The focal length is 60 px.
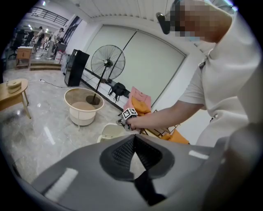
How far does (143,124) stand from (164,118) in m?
0.138

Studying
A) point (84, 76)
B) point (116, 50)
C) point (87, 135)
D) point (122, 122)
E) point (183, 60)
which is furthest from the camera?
point (84, 76)

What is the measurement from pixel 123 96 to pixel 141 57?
4.410ft

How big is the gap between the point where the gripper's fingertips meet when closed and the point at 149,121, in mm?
271

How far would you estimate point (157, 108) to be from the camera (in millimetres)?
1692

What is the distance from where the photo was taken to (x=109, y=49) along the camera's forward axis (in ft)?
3.268

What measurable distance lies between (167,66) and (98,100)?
2027mm

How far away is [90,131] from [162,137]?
140.9 cm

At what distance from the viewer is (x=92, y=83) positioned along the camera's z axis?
6.378ft

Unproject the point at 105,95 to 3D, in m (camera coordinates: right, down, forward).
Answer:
(-0.890, -0.302, 1.925)

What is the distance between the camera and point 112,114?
156.7cm

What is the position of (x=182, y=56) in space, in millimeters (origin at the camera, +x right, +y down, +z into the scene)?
(1562, -1508, 1312)

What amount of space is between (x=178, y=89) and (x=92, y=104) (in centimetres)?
213.0

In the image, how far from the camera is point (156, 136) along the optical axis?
5.076 feet

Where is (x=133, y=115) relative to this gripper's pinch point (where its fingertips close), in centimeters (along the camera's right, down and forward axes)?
(-0.2, 2.3, 33.0)

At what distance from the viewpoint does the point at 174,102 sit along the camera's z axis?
1542mm

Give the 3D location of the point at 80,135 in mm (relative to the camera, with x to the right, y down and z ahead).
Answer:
(-779, 463, 714)

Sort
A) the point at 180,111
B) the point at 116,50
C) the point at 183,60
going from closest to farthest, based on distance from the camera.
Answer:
the point at 180,111 < the point at 116,50 < the point at 183,60

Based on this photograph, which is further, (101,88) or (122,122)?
(101,88)

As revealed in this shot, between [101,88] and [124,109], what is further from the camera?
[101,88]

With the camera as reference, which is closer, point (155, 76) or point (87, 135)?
point (87, 135)

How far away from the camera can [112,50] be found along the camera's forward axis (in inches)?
40.36

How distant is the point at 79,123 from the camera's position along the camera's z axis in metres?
0.759

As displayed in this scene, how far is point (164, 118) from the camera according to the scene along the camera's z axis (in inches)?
12.20

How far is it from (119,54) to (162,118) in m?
1.393

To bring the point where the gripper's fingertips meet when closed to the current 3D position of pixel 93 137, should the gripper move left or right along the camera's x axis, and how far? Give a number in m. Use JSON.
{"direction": "left", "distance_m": 0.635}

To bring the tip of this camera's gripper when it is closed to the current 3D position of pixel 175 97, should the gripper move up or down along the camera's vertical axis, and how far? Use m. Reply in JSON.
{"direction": "up", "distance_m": 0.239}
